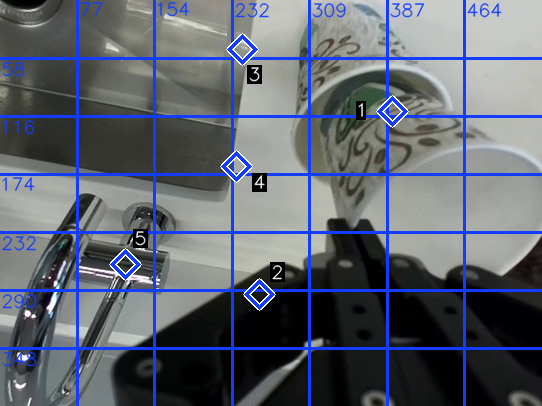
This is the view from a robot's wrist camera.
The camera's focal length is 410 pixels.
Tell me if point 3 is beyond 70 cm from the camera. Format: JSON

{"result": false}

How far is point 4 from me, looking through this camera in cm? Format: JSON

{"result_cm": 38.9}

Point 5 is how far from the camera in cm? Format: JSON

{"result_cm": 37.1}

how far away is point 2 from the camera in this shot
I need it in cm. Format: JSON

{"result_cm": 11.0}

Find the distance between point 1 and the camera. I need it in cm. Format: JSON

{"result_cm": 17.5}

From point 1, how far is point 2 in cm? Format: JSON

{"result_cm": 10.5}

